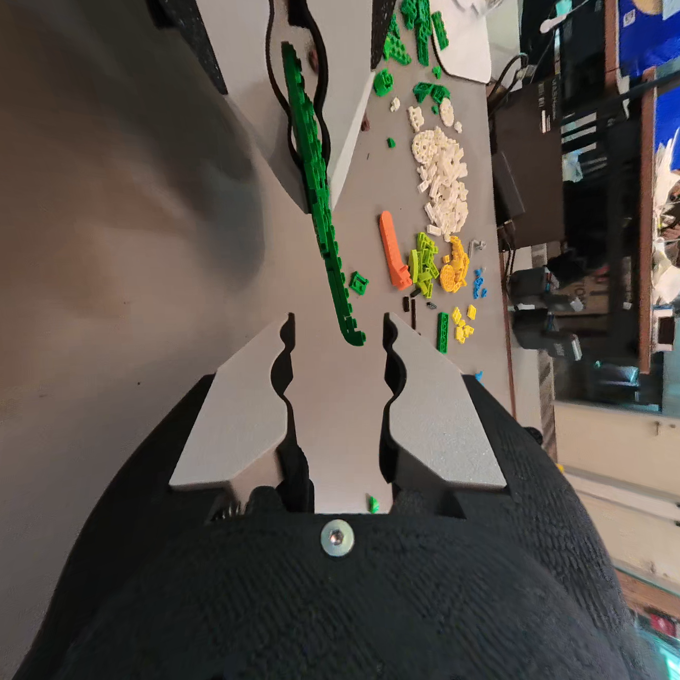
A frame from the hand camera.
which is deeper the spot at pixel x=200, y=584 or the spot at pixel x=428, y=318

The spot at pixel x=428, y=318.

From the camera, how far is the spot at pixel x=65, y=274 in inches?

About 4.9 inches.

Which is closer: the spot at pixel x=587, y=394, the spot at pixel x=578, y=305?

The spot at pixel x=578, y=305.

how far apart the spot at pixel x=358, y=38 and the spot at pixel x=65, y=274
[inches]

About 6.1 inches.

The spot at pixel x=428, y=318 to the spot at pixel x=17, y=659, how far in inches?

About 13.7 inches.

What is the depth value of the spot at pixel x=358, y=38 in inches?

About 4.3 inches.

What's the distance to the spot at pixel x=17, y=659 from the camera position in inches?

About 4.6 inches.

